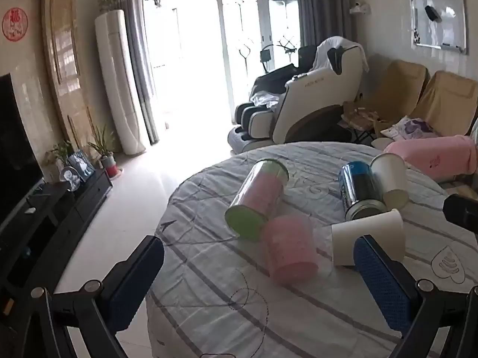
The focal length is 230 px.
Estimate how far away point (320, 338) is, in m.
0.182
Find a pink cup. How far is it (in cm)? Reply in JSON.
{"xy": [288, 238], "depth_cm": 24.6}
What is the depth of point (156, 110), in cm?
267.8
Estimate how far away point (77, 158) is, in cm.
150.7
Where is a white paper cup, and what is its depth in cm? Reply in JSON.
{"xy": [389, 168], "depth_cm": 34.4}
